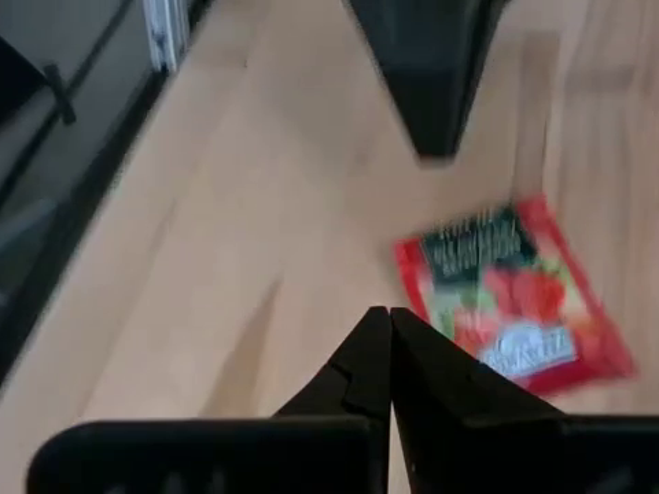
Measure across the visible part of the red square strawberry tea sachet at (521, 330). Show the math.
Actual size ≈ 7.4 cm
Edge pixels: (461, 222), (555, 391)
Size in pixels = √((555 - 461)² + (391 - 222)²) = 193 px
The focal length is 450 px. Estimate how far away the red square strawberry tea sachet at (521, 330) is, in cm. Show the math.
Depth = focal length × actual size / size in pixels = 450 × 7.4 / 193 = 17.3 cm
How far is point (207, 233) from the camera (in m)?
0.224
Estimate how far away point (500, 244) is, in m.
0.182
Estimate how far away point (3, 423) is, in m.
0.205
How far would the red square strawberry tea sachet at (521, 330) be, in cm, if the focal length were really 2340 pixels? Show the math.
Depth = focal length × actual size / size in pixels = 2340 × 7.4 / 193 = 89.7 cm
